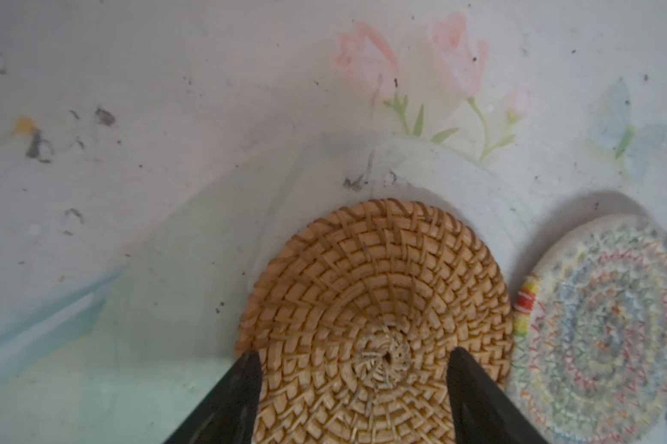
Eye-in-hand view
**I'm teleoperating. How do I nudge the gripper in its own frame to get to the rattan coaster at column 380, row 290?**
The fingertips need to go 1 cm to the right, 1 cm up and 2 cm forward.

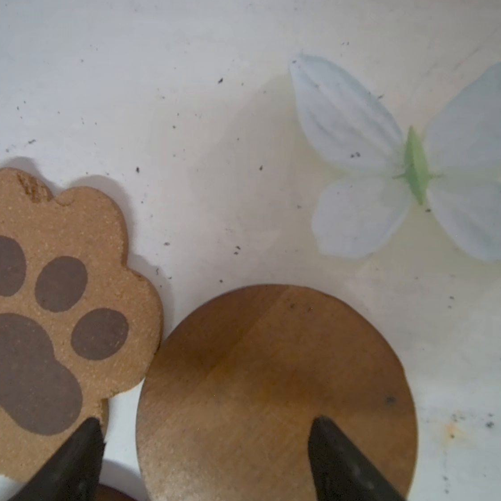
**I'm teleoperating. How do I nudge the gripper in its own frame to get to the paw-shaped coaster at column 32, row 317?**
The fingertips need to go 7 cm to the left, 1 cm up and 4 cm forward.

